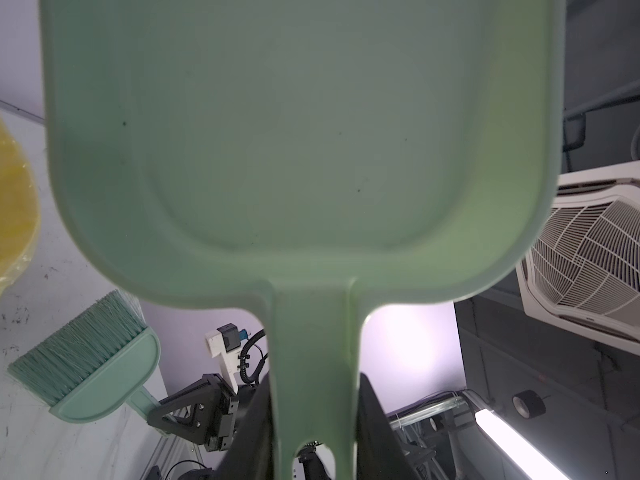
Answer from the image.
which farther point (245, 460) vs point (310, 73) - point (310, 73)
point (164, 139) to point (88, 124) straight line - 2.0 centimeters
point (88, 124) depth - 7.7 centimeters
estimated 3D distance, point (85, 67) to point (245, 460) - 10.7 centimeters
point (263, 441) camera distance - 7.0 centimeters
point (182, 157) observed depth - 9.0 centimeters
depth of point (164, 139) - 8.9 centimeters
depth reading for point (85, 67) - 7.6 centimeters
